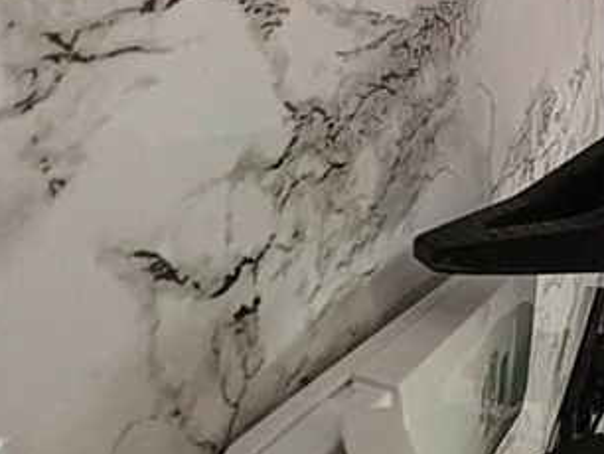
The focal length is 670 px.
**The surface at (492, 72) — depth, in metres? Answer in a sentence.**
The z-distance from the camera to the surface at (492, 72) is 0.211 m.

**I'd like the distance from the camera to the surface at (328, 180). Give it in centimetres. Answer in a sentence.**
The distance between the lens and the surface at (328, 180) is 12.2 cm.

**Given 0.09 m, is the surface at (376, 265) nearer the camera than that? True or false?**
False.

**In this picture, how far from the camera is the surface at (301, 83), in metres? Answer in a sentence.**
Relative to the camera, the surface at (301, 83) sits at a depth of 0.112 m.

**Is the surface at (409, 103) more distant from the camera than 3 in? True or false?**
True.

